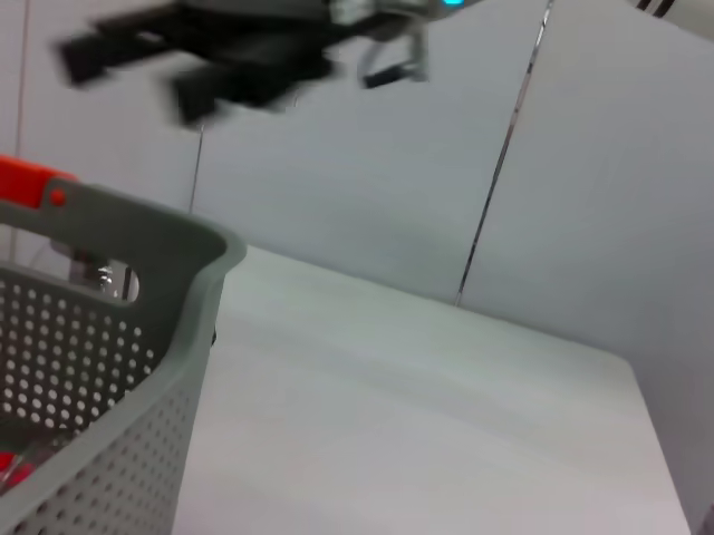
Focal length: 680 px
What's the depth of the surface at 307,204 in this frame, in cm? Estimated at 88.6 cm.
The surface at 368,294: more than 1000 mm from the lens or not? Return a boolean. false
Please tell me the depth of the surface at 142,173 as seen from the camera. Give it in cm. That's 76.9 cm.
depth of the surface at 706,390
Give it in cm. 83.6 cm, roughly.
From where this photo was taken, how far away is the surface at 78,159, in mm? Maybe 630 mm.
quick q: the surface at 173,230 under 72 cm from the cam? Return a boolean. true
